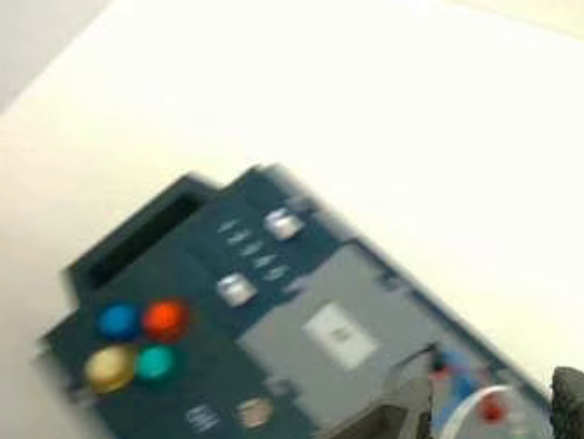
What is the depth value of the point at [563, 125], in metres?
0.619 metres
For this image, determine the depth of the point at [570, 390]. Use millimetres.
115 millimetres
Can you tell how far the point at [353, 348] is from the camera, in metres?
0.483 metres
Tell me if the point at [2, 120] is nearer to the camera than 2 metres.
Yes
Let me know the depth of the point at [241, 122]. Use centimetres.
73.6 centimetres
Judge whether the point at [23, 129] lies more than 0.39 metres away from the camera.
Yes
